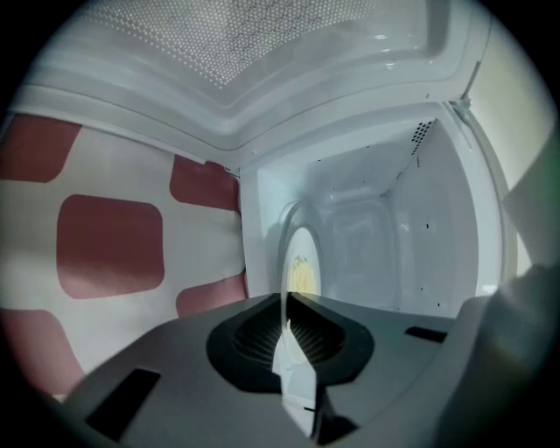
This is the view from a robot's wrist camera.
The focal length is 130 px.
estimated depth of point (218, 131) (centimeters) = 8.5
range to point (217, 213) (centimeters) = 13.8
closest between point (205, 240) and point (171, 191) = point (171, 191)
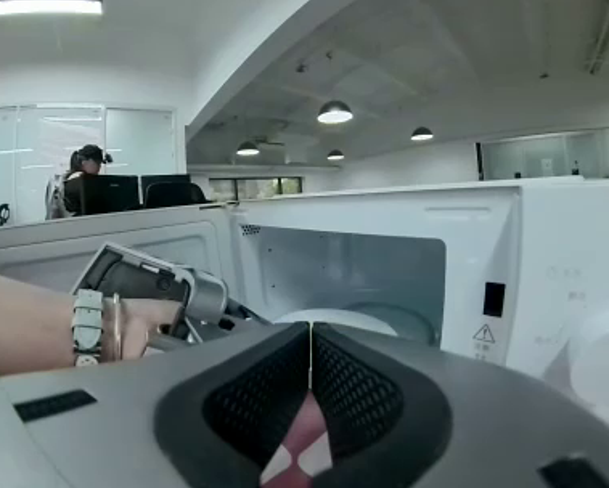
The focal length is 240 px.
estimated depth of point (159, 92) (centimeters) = 266.5
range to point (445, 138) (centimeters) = 484.7
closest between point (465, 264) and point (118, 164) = point (465, 264)
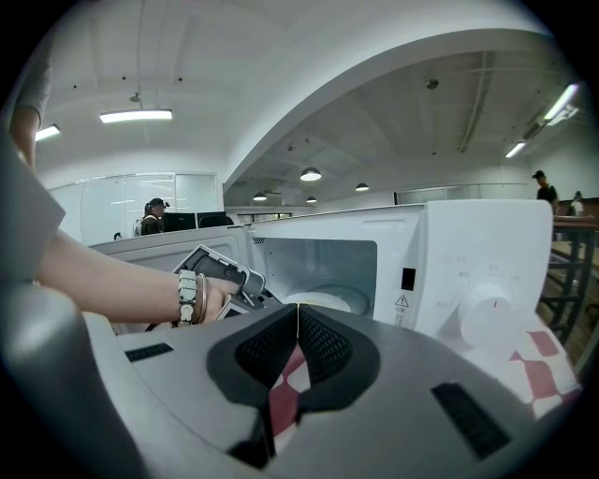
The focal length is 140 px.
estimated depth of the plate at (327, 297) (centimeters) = 33.1
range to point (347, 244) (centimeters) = 44.5
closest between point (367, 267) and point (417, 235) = point (417, 235)
